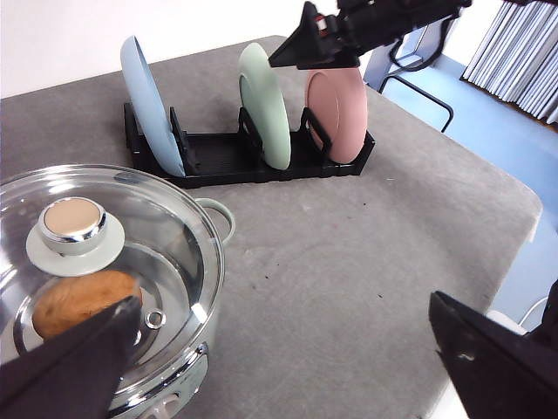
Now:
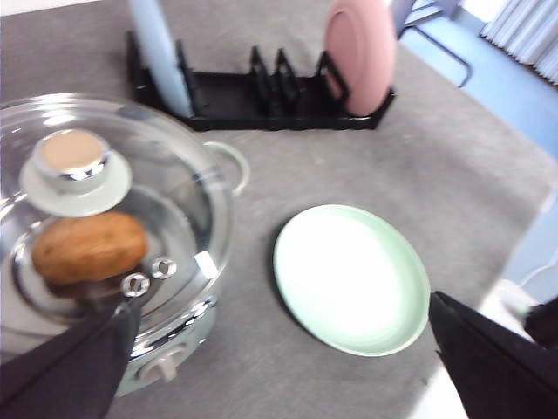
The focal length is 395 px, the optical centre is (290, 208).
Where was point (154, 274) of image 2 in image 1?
[148, 325]
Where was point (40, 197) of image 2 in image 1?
[42, 261]
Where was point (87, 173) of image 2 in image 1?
[87, 235]
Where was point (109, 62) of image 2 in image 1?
[108, 131]
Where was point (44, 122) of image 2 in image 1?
[48, 191]
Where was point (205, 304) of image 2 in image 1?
[197, 351]
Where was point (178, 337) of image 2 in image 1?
[171, 386]
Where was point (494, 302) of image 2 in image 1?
hidden
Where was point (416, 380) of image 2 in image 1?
[411, 416]
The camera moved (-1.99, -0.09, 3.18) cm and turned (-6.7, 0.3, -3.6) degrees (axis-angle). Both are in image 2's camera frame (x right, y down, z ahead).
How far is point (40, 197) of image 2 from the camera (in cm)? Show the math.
Match in image 1: (42, 261)
Lens distortion: small
Corrected for the turn = (42, 261) rotated by (6.7, -0.3, 3.6) degrees = (39, 199)
Shift in y = 199 - 197 = 2 px, too small to triangulate
Depth by eye ≈ 27.4 cm
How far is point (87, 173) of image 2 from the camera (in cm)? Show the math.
Match in image 1: (87, 235)
Lens distortion: small
Corrected for the turn = (87, 235) rotated by (6.7, -0.3, 3.6) degrees = (84, 176)
Shift in x = 84 - 87 = -3 px, too small to triangulate
Depth by eye ≈ 27.0 cm
